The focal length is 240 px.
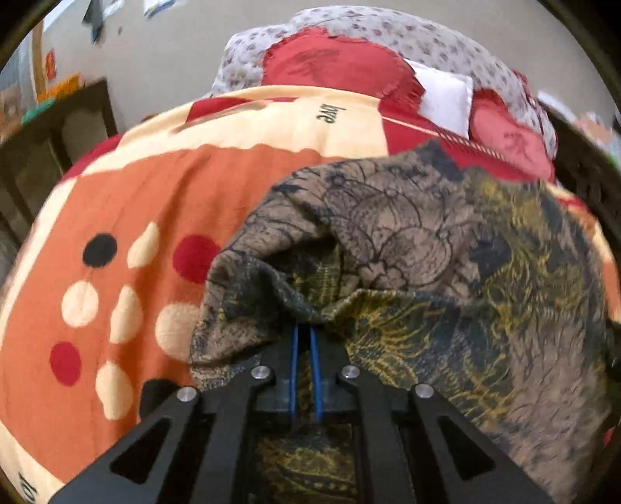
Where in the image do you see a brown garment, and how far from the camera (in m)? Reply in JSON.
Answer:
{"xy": [427, 233], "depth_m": 0.109}

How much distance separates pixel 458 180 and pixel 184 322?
18.4 cm

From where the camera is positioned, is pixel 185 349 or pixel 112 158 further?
pixel 112 158

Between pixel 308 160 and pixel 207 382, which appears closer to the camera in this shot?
pixel 207 382

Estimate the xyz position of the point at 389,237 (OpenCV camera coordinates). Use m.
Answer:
(0.042, -0.013, 0.106)

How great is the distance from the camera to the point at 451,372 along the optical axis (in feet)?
0.289

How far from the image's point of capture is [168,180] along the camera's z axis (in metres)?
0.141

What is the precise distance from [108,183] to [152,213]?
9.5 cm

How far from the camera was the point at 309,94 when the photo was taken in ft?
0.850

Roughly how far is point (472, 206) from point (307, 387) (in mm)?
137

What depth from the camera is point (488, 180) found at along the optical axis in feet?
0.415

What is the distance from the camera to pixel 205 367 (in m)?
0.085

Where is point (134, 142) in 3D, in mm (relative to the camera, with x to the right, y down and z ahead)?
(-202, -151, 209)

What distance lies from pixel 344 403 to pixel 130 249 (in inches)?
5.46

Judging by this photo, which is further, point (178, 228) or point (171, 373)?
point (178, 228)

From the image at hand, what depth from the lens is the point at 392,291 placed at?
9.4 cm

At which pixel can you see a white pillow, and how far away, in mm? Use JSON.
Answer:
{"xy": [446, 97], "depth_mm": 417}

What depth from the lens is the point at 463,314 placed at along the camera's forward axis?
0.096 metres

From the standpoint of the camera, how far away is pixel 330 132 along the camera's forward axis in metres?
0.168
